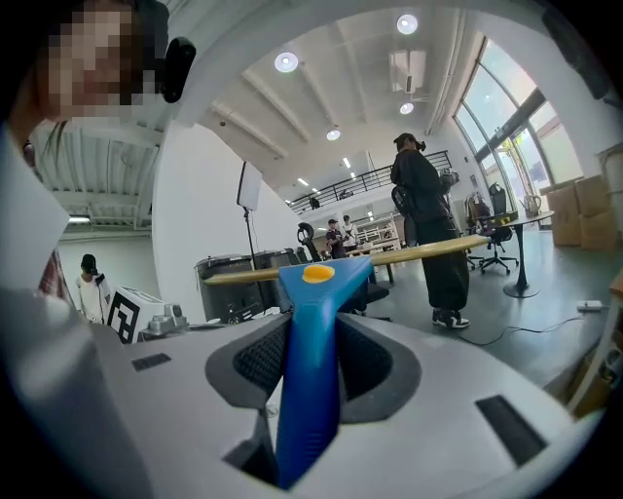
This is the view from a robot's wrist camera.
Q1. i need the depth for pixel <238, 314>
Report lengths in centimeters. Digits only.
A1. 130.5

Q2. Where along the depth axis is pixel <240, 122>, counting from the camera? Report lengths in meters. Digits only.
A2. 3.947

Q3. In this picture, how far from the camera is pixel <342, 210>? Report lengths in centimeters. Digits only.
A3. 599.5

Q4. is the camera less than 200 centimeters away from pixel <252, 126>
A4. No.

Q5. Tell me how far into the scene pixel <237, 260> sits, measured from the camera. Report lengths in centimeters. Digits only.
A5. 144.6

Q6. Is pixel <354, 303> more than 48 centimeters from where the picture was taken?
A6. Yes.

